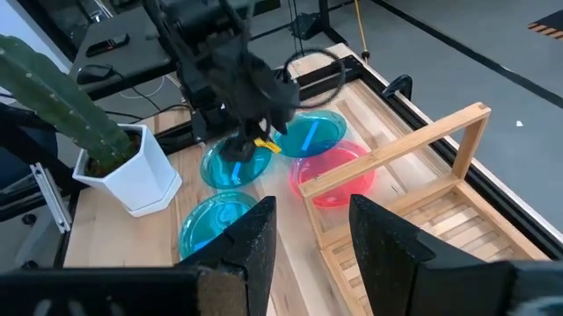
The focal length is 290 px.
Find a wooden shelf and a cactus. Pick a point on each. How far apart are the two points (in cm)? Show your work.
Wooden shelf: pixel (440, 219), depth ~ 43.8 cm
Cactus: pixel (66, 106), depth ~ 41.1 cm
Difference across the image ~ 58.4 cm
Depth difference = 43.8 - 41.1 = 2.7 cm
Distance = sqrt(difference across the image**2 + depth difference**2) = sqrt(58.4**2 + 2.7**2) = 58.5 cm
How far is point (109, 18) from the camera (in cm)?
124.5
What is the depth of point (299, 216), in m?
0.499
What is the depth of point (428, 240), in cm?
6.9
